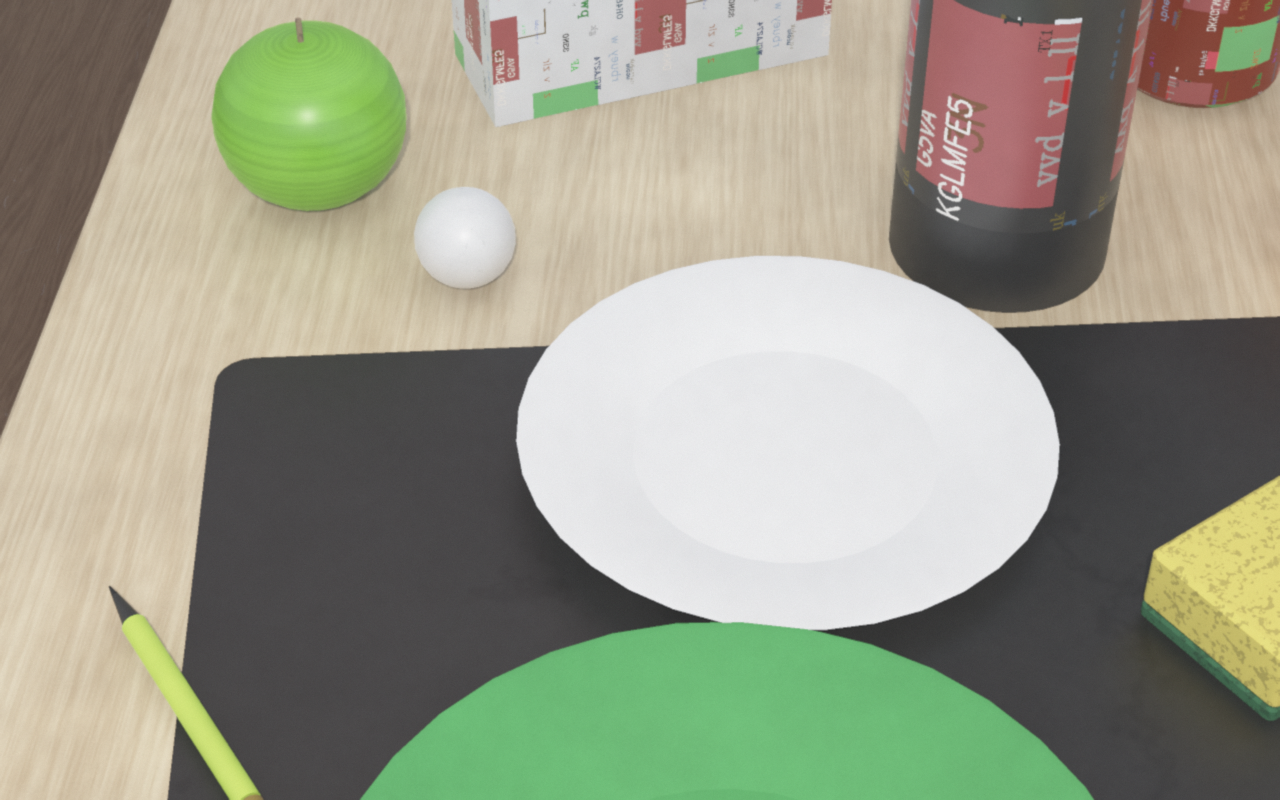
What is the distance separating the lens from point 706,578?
76.4 cm

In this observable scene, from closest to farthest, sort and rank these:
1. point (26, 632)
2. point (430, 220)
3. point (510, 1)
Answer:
point (26, 632) → point (430, 220) → point (510, 1)

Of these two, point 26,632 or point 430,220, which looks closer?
point 26,632

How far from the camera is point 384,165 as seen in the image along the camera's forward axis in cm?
91.1

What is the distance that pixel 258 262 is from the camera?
90.8cm

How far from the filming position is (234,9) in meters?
1.043

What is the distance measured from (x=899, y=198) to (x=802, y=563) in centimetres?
18.2

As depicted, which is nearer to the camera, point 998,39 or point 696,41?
point 998,39

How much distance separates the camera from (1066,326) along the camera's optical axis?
0.877m

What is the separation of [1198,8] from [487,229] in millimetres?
318

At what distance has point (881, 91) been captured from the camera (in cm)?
99.6

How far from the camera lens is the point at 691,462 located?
816 millimetres

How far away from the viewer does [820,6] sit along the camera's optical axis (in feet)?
3.266

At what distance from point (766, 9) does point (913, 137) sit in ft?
0.494

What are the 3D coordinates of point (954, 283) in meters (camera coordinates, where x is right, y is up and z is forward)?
(0.123, 0.046, 0.883)

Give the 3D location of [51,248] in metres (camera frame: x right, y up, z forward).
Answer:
(-0.509, 0.131, 1.953)

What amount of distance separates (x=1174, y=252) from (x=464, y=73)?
0.320m
